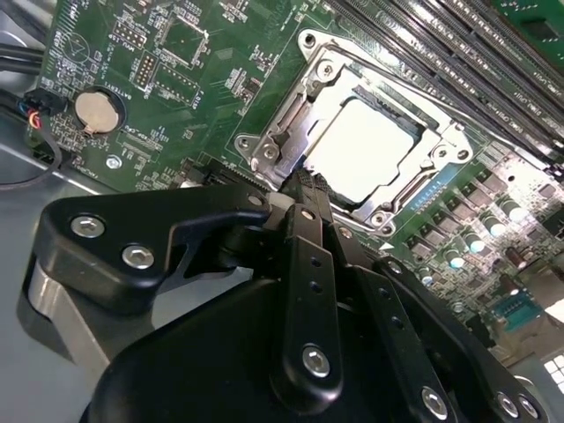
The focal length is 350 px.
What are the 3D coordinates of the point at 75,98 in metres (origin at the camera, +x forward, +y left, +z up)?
(0.164, 0.097, 0.053)

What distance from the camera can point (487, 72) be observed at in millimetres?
151

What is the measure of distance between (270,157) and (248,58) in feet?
0.149

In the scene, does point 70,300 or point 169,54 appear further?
point 169,54

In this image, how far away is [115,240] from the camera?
0.071 metres

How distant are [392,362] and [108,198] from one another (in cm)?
7.2

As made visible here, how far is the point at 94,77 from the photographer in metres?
0.159

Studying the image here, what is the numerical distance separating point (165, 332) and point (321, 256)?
4.7 cm

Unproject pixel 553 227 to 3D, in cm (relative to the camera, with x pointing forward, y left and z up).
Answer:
(19.3, -15.3, -1.0)

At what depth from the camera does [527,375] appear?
20.6cm

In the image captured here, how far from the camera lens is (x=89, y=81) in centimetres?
16.0

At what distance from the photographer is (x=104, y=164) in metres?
0.183

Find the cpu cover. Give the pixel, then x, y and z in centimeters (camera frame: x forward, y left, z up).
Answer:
(296, 131), at (16.3, -0.8, 3.6)

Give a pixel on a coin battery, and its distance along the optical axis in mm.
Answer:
[96,110], 161 mm

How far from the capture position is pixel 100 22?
147 millimetres

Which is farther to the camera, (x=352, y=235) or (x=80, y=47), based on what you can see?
(x=80, y=47)

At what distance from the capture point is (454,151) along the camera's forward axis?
0.555 feet

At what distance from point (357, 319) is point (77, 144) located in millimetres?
163

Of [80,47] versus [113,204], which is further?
[80,47]
